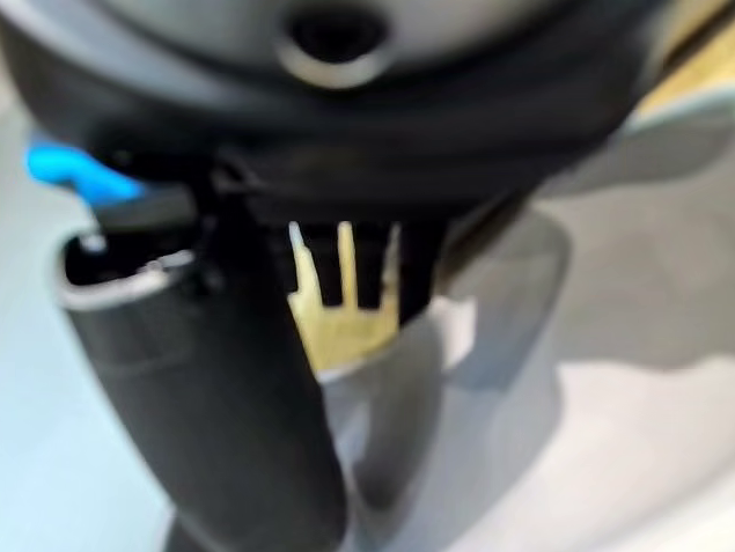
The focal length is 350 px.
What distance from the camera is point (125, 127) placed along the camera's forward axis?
45 mm

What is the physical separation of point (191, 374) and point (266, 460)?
23 millimetres

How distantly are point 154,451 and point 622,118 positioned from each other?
0.089 metres

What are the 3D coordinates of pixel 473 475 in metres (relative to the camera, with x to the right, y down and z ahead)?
(0.026, 0.049, 0.085)

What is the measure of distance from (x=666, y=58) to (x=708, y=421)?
10.0 centimetres

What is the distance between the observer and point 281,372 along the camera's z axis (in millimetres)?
62

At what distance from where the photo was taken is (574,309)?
96 millimetres

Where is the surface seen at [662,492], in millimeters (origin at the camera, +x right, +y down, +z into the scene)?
(57, 41, 65)

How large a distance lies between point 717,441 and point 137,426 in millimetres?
105

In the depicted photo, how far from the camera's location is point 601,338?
0.088 meters

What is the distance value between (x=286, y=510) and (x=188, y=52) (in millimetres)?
77

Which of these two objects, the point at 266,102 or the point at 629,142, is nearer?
the point at 266,102

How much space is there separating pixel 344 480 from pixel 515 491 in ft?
0.130

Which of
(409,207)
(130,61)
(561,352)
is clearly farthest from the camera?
(561,352)

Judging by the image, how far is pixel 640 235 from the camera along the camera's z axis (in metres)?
0.099

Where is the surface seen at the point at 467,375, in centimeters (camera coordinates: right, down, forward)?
(2.8, 2.8, 9.9)

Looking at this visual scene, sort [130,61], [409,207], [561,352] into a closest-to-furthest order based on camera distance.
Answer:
[130,61] < [409,207] < [561,352]

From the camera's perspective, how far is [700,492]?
6.1 centimetres

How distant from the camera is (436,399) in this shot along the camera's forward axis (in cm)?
9.8

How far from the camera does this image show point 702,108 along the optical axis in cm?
9.9

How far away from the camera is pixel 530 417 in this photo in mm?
86

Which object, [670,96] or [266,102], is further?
[670,96]

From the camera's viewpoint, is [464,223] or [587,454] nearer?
[587,454]
